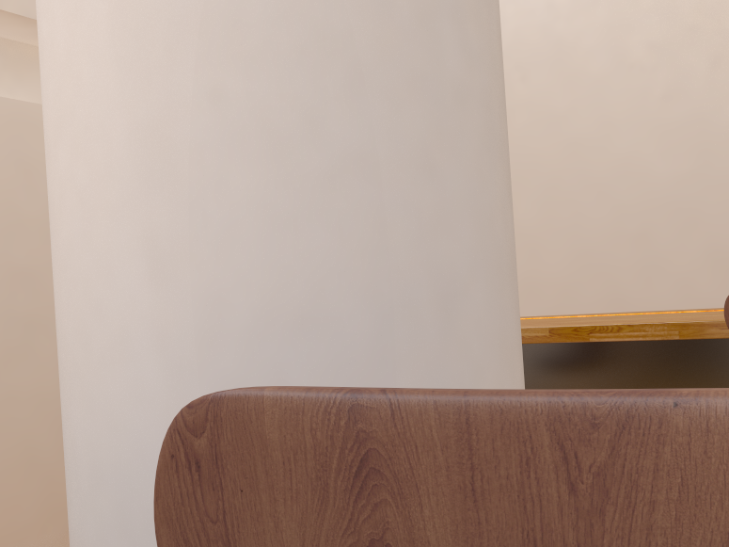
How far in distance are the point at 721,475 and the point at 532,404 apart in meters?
0.08

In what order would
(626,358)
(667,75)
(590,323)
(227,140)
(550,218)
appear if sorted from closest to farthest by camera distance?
(227,140) → (590,323) → (626,358) → (667,75) → (550,218)

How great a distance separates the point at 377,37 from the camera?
0.62 metres

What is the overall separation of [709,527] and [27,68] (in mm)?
2902

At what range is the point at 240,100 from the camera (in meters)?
0.60

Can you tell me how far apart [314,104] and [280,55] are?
0.04 m

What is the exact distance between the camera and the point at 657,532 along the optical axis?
314mm

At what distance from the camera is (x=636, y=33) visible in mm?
4746

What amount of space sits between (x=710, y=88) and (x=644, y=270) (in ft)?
3.45

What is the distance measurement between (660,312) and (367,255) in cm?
248

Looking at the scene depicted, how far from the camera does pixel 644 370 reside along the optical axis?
2976 mm

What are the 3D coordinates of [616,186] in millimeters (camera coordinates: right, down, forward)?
(1462, -501, 4817)

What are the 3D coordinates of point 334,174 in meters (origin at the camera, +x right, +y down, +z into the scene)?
(-0.02, -0.07, 0.60)

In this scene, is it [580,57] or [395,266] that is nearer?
[395,266]

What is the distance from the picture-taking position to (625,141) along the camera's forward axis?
4782 mm

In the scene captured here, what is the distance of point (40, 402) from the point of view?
2.50 meters

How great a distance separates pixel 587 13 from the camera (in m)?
4.90

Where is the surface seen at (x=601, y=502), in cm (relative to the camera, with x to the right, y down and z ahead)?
(9, 9, 33)

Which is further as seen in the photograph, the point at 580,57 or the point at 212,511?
the point at 580,57

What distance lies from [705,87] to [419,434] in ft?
15.4

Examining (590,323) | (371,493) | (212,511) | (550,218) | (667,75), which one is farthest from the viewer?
(550,218)

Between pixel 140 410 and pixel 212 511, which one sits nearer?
pixel 212 511

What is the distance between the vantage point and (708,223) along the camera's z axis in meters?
4.55
